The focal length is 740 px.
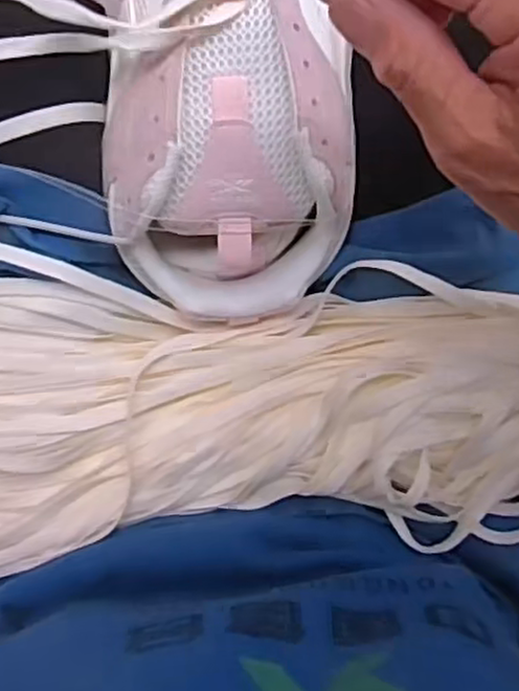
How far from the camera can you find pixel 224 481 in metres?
0.37

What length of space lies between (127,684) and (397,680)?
0.10 meters

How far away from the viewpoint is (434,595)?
328mm

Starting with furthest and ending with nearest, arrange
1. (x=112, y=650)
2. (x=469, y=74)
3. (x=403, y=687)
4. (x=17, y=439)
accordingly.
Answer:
(x=17, y=439) → (x=112, y=650) → (x=403, y=687) → (x=469, y=74)

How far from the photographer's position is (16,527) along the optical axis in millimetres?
367

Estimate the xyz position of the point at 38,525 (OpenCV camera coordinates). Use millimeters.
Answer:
(-110, 88, 369)

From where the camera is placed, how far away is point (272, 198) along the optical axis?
0.33m

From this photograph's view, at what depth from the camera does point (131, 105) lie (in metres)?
0.32

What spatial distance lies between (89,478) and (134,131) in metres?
0.17

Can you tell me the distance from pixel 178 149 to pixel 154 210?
29 mm

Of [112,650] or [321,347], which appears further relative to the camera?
[321,347]

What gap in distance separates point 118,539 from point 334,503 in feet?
0.35

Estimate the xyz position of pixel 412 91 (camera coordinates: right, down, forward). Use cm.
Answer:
(4.3, -7.1, 20.3)

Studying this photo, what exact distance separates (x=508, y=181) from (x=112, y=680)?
22.9 cm

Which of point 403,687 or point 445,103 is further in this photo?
point 403,687

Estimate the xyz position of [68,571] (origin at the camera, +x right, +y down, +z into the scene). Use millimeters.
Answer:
(-92, 107, 360)

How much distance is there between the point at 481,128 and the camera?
0.649ft

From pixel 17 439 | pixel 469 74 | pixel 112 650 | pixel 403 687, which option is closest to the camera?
pixel 469 74

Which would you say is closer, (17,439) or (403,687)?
(403,687)

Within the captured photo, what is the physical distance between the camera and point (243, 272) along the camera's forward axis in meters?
0.38

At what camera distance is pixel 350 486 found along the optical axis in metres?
0.36

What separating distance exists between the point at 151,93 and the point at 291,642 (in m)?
0.23

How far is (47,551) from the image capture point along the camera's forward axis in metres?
0.37
